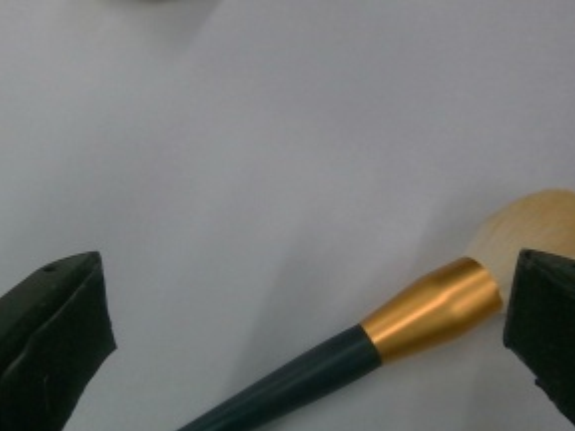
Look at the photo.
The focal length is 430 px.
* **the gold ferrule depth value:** 147 mm
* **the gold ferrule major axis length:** 45 mm
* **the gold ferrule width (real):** 21 mm
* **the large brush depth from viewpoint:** 141 mm
